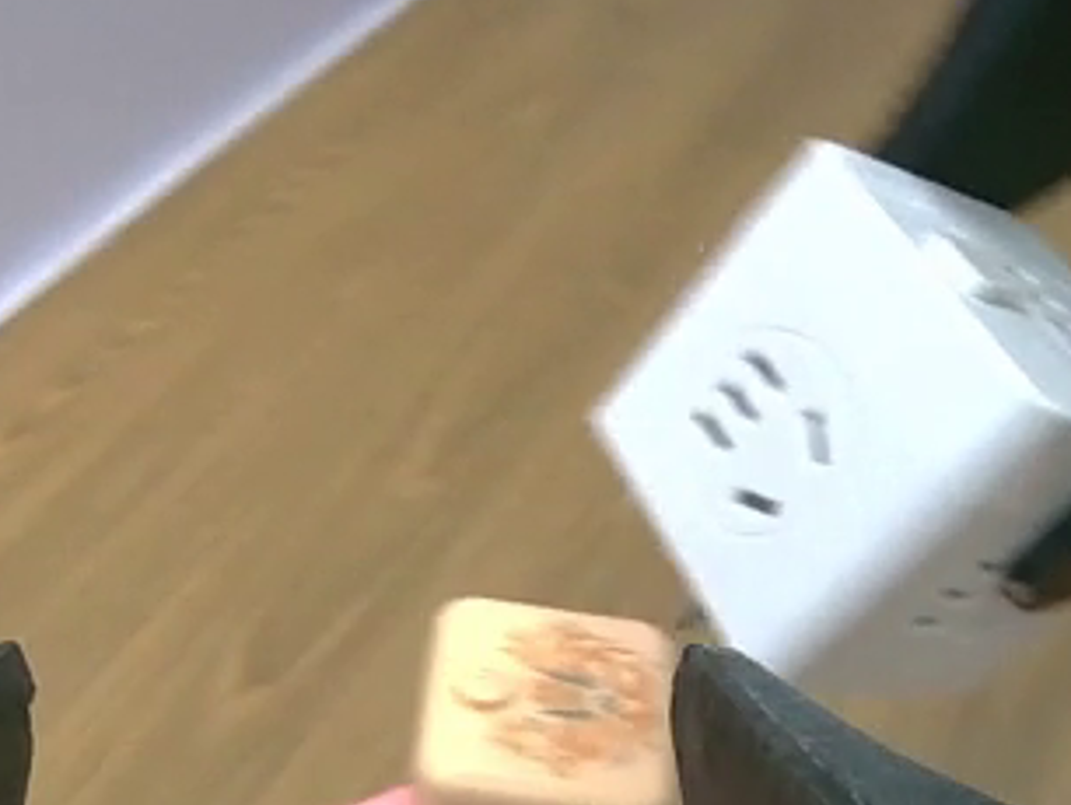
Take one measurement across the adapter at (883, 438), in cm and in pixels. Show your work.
Physical size: about 6.2 cm
Edge pixels: (690, 290), (1020, 544)
Size in pixels = sqrt((1020 - 690)^2 + (544 - 290)^2) = 416 px
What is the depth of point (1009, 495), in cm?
17.7
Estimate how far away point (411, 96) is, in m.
0.70
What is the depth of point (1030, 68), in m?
0.21
